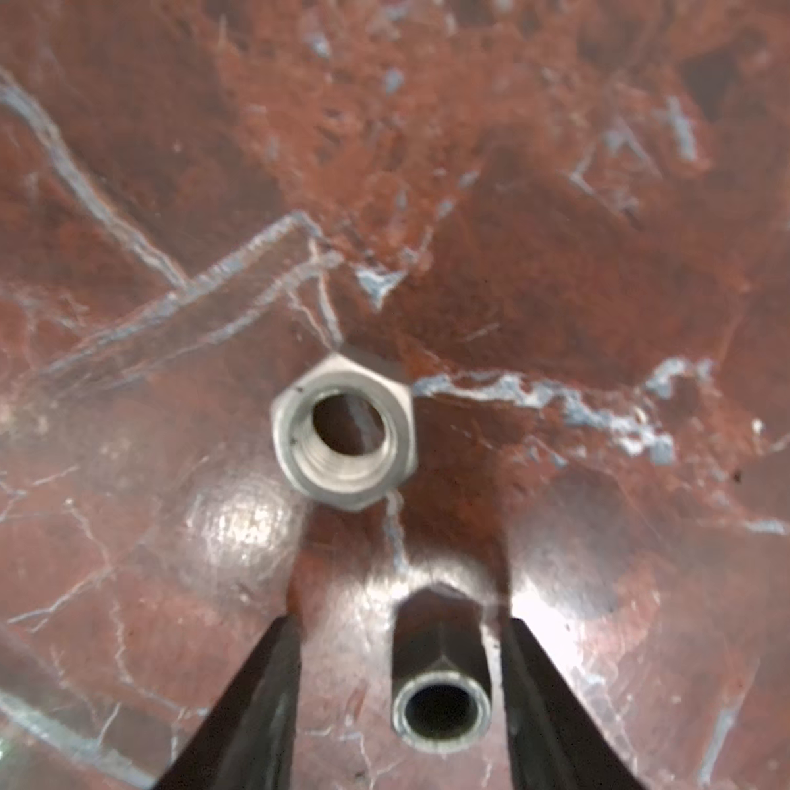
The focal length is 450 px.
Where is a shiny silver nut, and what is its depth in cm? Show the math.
Position in the image: (348, 478)
Opposite edges: (287, 477), (409, 386)
Span in pixels = √((409 − 287)² + (477 − 386)²) = 152 px
Physical span ≈ 2.6 cm
Depth = focal length × physical span ÷ span in pixels = 450 × 2.6 ÷ 152 = 7.7 cm
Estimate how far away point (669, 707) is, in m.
0.10
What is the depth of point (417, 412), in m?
0.09
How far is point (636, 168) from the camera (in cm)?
7.4
